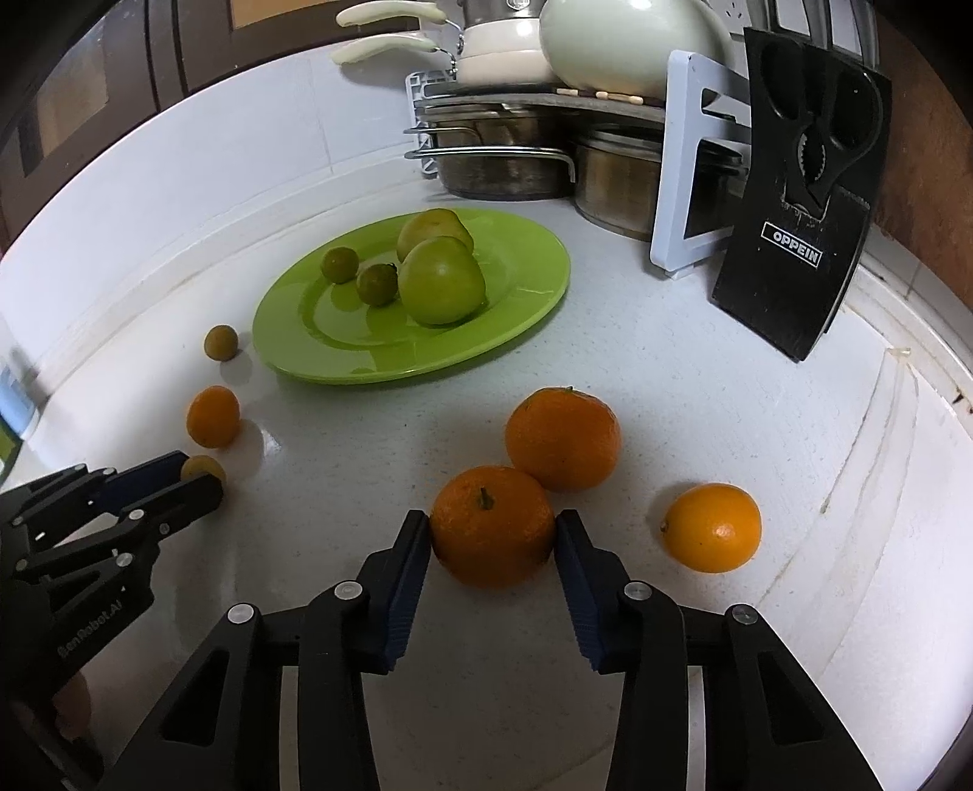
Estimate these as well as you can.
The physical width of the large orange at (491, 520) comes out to 3.7 centimetres.
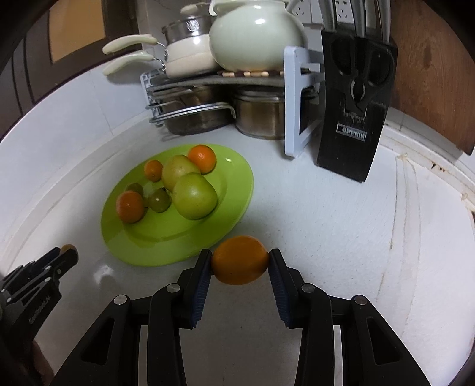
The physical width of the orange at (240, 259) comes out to 3.5 centimetres.
